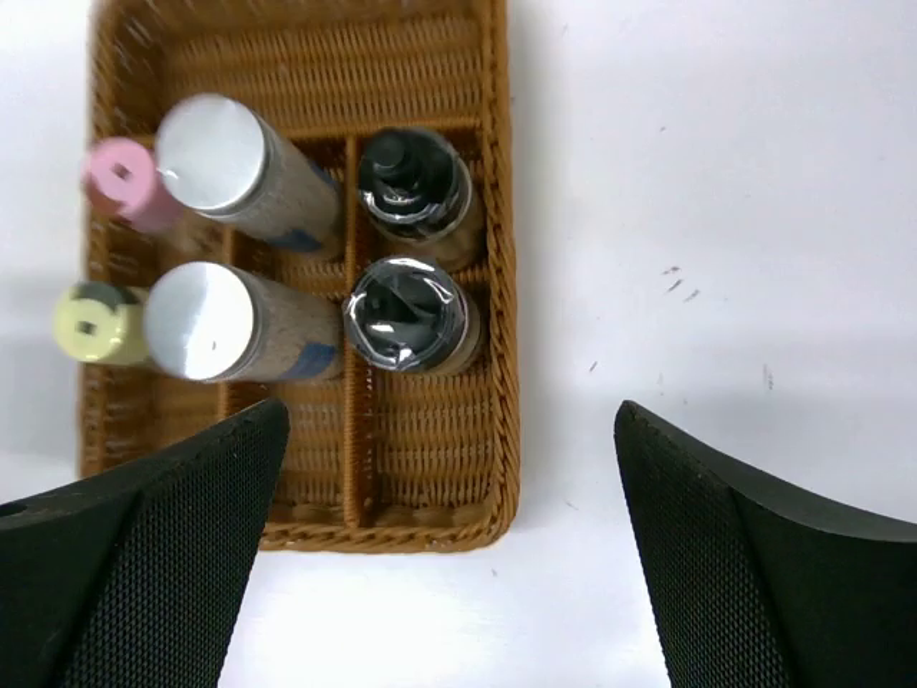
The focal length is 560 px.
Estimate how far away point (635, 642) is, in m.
0.381
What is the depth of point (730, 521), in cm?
8.3
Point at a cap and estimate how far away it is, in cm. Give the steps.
Pixel: (198, 321)
Endpoints: (199, 263), (199, 380)
Apparent size = 380 − 263 = 117 px
True size ≈ 5.6 cm
Distance from the camera = focal length × true size ÷ apparent size = 560 × 5.6 ÷ 117 = 26.8 cm
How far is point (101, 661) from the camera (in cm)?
7.8
